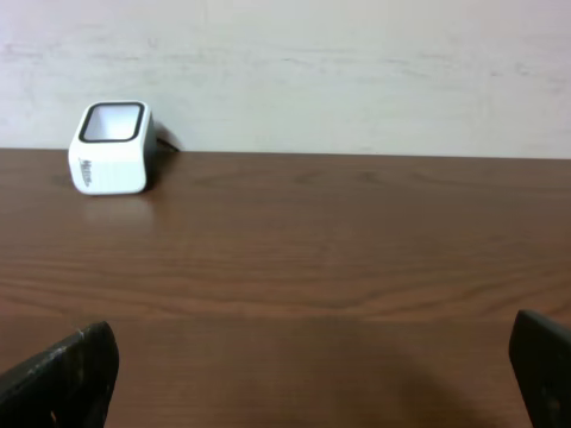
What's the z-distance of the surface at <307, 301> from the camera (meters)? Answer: 0.334 meters
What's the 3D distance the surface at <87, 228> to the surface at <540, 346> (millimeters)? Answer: 450 millimeters
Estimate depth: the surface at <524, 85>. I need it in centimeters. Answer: 54.0 centimeters
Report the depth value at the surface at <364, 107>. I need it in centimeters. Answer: 57.0 centimeters
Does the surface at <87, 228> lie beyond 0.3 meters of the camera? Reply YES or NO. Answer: YES
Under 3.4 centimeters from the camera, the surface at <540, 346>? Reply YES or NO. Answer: NO
